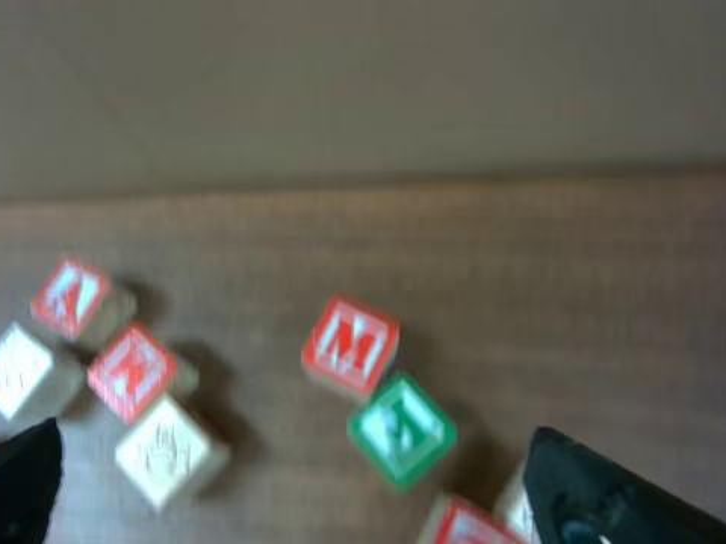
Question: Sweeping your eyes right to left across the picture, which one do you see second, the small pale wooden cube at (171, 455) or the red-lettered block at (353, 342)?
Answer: The small pale wooden cube

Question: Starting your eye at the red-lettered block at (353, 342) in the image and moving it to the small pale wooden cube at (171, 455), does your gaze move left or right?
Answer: Left

